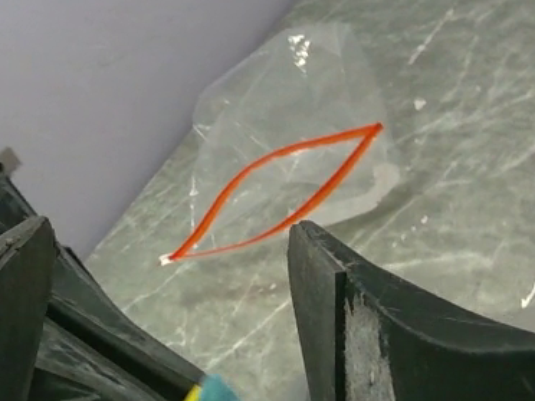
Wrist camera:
**How far forward is the red seal at pixel (x=275, y=187), measured from the fingertips along where the gripper points?**
approx. 10 in

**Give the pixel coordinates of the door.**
not in the image

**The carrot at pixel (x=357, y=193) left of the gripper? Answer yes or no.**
not in view

